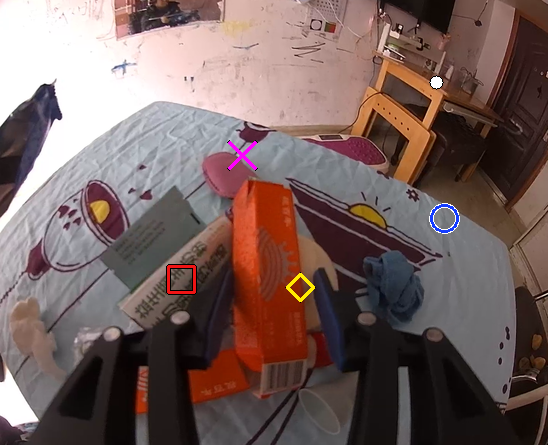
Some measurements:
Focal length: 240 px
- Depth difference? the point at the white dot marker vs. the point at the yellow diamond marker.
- approximately 891 mm
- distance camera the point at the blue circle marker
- approximately 217 mm
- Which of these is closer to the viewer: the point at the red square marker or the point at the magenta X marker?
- the point at the red square marker
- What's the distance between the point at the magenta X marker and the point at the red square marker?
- approximately 166 mm
